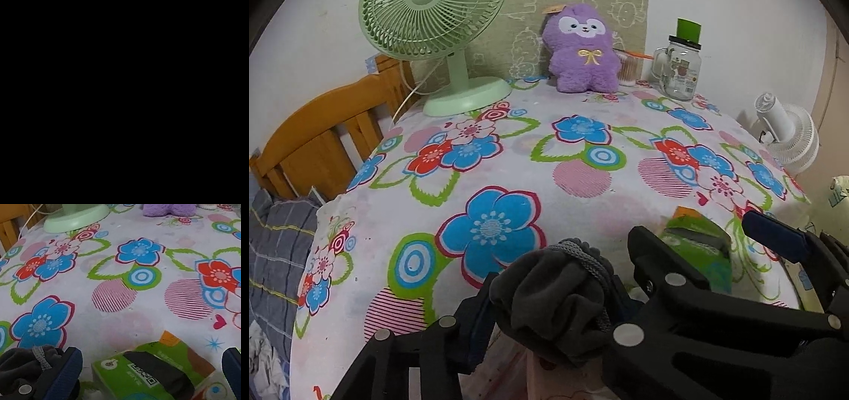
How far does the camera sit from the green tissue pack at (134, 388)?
102 millimetres
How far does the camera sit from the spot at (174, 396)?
100 millimetres
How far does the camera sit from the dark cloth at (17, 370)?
114 millimetres
